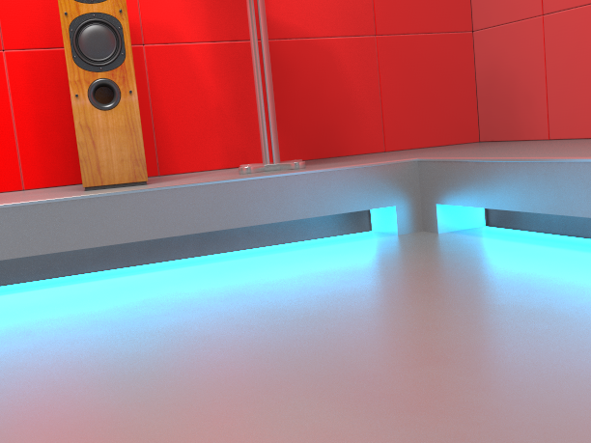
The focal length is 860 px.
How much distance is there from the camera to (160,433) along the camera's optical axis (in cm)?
116

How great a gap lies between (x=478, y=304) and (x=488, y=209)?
1216 millimetres

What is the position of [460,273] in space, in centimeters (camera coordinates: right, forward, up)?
(41, 210, -13)

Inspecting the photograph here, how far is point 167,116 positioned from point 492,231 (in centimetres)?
136

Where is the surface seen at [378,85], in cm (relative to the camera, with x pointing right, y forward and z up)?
(36, 372, 59)

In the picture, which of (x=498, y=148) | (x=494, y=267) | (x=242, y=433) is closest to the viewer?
(x=242, y=433)

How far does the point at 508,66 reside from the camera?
3670 mm

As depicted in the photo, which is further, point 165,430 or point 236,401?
point 236,401

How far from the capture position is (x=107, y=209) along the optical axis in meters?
2.53

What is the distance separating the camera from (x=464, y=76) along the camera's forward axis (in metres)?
3.88

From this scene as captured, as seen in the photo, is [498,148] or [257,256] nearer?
[257,256]

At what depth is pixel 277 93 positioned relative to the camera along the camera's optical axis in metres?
3.55

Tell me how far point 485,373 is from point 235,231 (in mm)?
1697

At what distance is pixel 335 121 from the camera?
12.0 feet

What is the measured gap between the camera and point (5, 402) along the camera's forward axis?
1389 mm

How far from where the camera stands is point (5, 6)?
3.14 metres

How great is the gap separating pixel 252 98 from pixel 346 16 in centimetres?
55

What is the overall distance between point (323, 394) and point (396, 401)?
0.40 feet

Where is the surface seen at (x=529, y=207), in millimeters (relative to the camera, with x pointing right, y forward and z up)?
(658, 2373, 38)

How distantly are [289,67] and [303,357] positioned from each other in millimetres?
2257

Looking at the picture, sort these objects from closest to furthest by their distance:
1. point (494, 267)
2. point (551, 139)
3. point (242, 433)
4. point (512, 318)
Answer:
1. point (242, 433)
2. point (512, 318)
3. point (494, 267)
4. point (551, 139)

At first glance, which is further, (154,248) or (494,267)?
(154,248)

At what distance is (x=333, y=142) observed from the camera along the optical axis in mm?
3655
